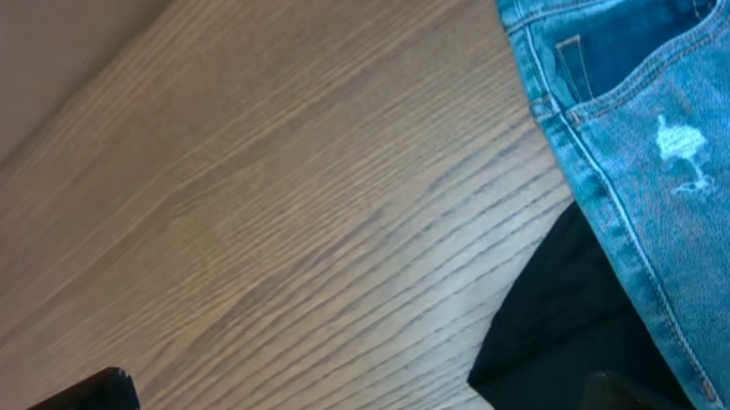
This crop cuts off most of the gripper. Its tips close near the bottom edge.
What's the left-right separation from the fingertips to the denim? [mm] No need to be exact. 145mm to the right.
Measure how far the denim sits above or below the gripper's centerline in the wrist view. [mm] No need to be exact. 54mm up.
